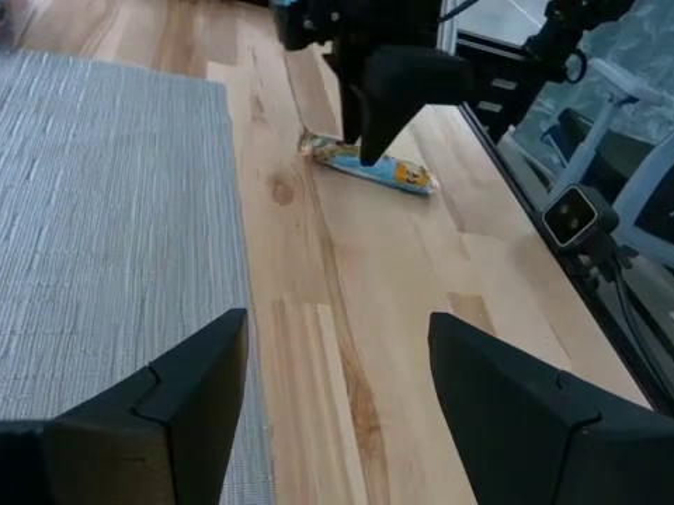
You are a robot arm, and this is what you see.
**Give me the depth of the spot at (315, 483). (in m) Tell me briefly.**
It's 0.209 meters away.

**Compute the depth of the spot at (120, 205) in camera coordinates. (in m) Tell me briefly.**
Close to 0.283 meters.

**The spot at (384, 317) to the spot at (336, 153), how far? (in m) Tell me briefly.**
Approximately 0.164 meters.

**So how far is the spot at (70, 326) from the spot at (655, 28)? (in m) Tell me briefly.**
They're about 2.704 meters apart.

**Is the distance from the camera to the spot at (384, 317) greater than the distance to the spot at (336, 153)? Return a boolean.**
false

